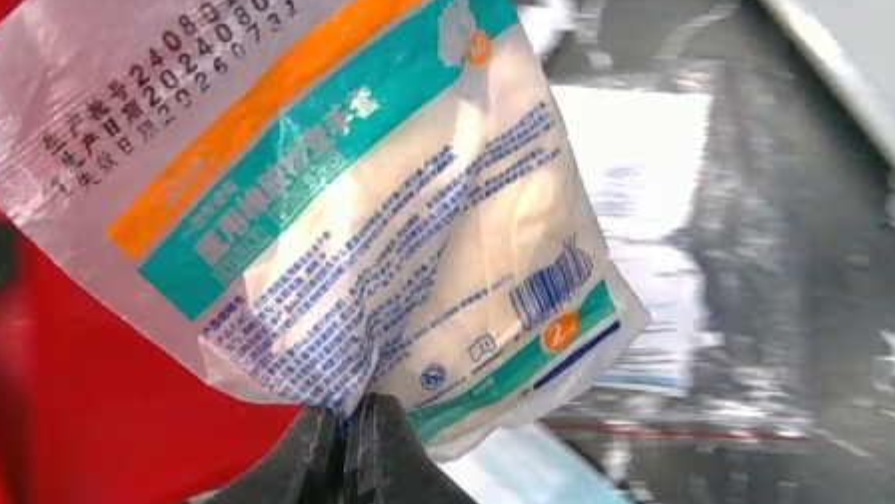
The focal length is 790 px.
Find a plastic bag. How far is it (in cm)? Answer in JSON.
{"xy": [266, 117], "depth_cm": 12.5}
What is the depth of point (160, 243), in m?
0.127
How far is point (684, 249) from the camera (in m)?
0.256
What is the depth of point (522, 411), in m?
0.160
